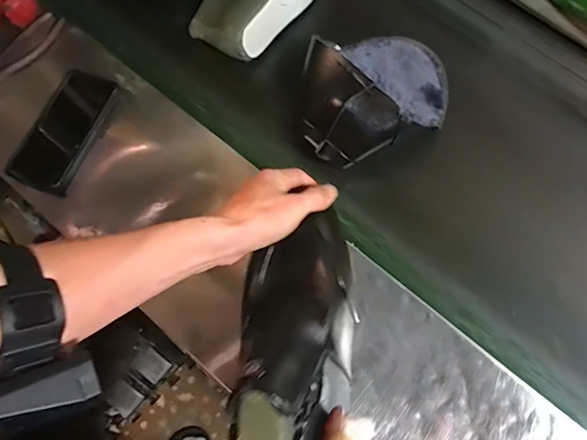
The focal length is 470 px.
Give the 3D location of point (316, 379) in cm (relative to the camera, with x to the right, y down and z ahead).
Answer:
(2.1, 13.8, 40.4)

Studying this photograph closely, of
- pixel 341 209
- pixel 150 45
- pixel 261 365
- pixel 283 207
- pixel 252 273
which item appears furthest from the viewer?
pixel 150 45

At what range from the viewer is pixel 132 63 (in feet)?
2.65

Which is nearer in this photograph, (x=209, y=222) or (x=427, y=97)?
(x=209, y=222)

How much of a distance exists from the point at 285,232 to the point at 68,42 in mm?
540

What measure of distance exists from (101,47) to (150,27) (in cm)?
8.3

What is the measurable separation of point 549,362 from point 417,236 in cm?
23.9

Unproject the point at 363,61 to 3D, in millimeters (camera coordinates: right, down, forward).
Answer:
(106, -233, 683)

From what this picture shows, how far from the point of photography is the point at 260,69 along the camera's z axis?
0.73m

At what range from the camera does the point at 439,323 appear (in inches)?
21.01

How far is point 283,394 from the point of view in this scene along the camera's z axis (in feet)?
1.25

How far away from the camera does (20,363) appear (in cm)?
29.7

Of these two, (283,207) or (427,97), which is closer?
(283,207)

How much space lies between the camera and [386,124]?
1.863ft

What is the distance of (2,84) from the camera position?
0.71 m

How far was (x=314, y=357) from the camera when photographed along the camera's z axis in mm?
409

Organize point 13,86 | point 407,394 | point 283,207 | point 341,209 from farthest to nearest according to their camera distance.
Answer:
point 13,86, point 341,209, point 407,394, point 283,207

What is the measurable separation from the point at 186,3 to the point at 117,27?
0.373 feet

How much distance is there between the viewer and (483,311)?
1.935 ft

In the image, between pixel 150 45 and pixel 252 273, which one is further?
pixel 150 45

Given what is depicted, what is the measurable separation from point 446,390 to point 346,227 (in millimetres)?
233

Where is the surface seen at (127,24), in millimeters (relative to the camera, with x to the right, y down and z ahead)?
(-256, -307, 777)

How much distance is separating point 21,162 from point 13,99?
0.494 ft
